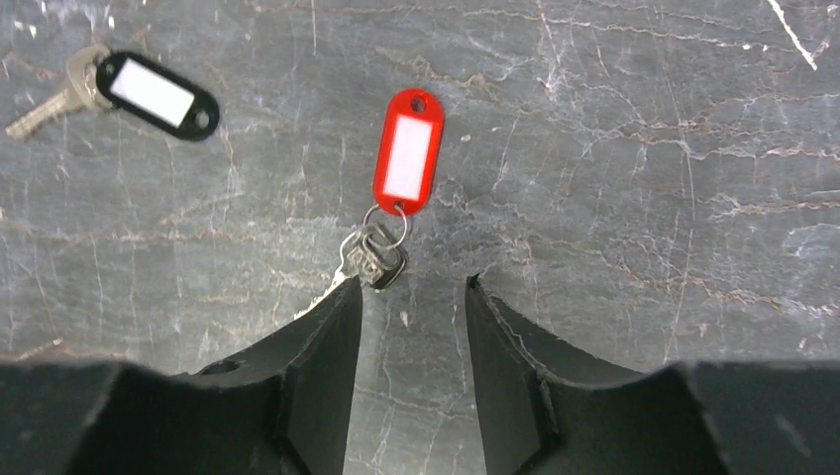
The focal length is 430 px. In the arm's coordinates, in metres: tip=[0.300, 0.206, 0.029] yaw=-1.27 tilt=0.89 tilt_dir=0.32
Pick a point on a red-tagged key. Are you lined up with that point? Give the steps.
Red-tagged key: at (412, 131)
Where the gripper would land if lowered straight down: (414, 281)
Gap right in the picture ≈ -0.001 m
Gap up in the picture ≈ 0.058 m
Picture right, in the arm's axes = (cos(yaw), sin(yaw)) = (cos(-1.27), sin(-1.27)) = (0.296, -0.955)
Picture up, in the arm's axes = (-sin(yaw), cos(yaw)) = (0.955, 0.296)
Move = gap right × picture right + gap up × picture up = -0.001 × (0.296, -0.955) + 0.058 × (0.955, 0.296) = (0.055, 0.018) m
Goal = tip + move = (0.300, 0.206) + (0.055, 0.018) = (0.355, 0.224) m
Length of the move = √(0.055² + 0.018²) = 0.058 m
Lined up (within 0.02 m)? 0.058 ≥ 0.02, so no
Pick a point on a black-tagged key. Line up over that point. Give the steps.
Black-tagged key: at (138, 84)
Where the gripper would land if lowered straight down: (414, 281)
Gap right in the picture ≈ -0.107 m
Gap up in the picture ≈ 0.076 m
Picture right, in the arm's axes = (cos(yaw), sin(yaw)) = (cos(-1.27), sin(-1.27)) = (0.296, -0.955)
Picture up, in the arm's axes = (-sin(yaw), cos(yaw)) = (0.955, 0.296)
Move = gap right × picture right + gap up × picture up = -0.107 × (0.296, -0.955) + 0.076 × (0.955, 0.296) = (0.041, 0.125) m
Goal = tip + move = (0.300, 0.206) + (0.041, 0.125) = (0.341, 0.331) m
Length of the move = √(0.041² + 0.125²) = 0.132 m
Lined up already (within 0.02 m)? 0.132 ≥ 0.02, so no
